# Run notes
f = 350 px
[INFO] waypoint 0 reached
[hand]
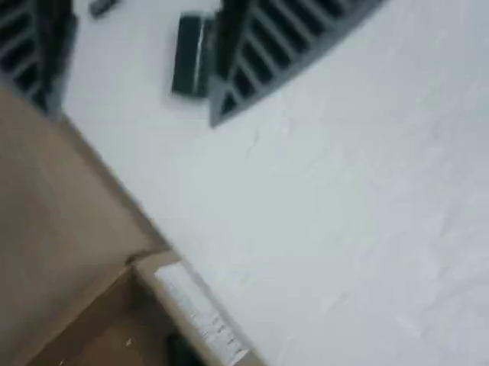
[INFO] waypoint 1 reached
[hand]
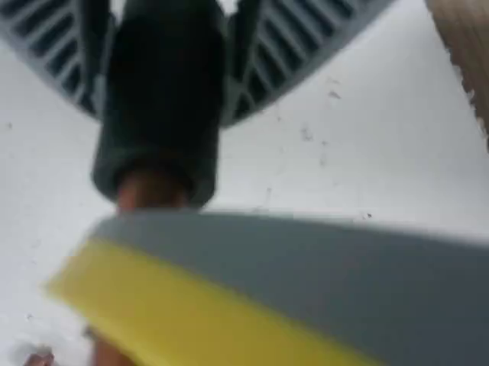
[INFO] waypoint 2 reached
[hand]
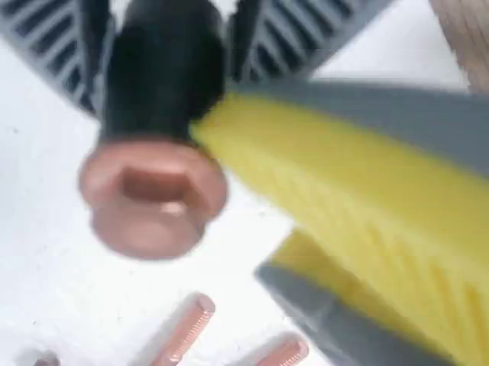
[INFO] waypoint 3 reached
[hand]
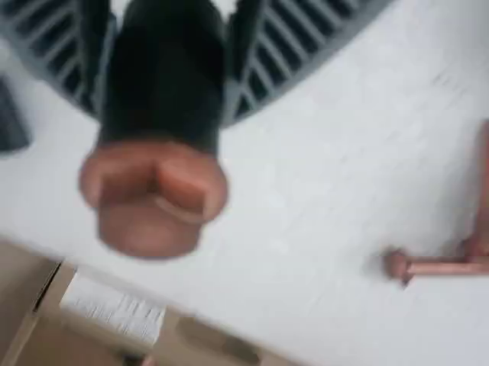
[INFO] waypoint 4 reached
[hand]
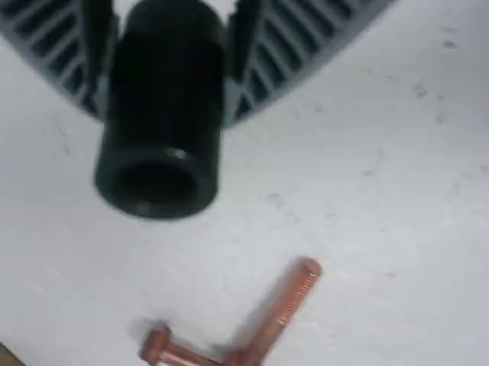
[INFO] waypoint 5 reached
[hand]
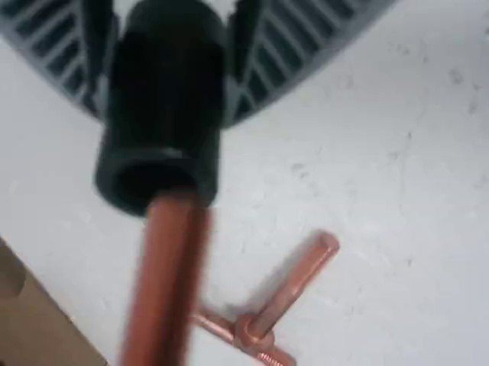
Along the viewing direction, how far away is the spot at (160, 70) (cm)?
The depth is 7.3 centimetres.
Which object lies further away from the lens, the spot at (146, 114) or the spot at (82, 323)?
That would be the spot at (82, 323).
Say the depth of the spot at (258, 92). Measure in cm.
Roughly 7.6 centimetres from the viewpoint.
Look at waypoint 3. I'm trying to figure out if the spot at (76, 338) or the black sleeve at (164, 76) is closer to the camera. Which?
It looks like the black sleeve at (164, 76) is nearer.
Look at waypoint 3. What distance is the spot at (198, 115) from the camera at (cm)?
10.7 centimetres, roughly.
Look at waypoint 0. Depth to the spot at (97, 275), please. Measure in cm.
About 28.3 centimetres from the camera.
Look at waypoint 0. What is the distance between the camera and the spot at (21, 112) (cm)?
It's 29.0 centimetres away.
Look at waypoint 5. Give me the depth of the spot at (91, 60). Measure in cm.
It's 7.1 centimetres away.
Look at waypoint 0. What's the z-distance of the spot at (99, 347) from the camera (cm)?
About 27.2 centimetres.
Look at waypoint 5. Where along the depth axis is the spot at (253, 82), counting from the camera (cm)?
Roughly 7.4 centimetres from the viewpoint.
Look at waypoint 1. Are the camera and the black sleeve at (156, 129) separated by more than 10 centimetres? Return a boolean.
false
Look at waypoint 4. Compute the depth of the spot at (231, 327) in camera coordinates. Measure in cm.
The depth is 21.8 centimetres.
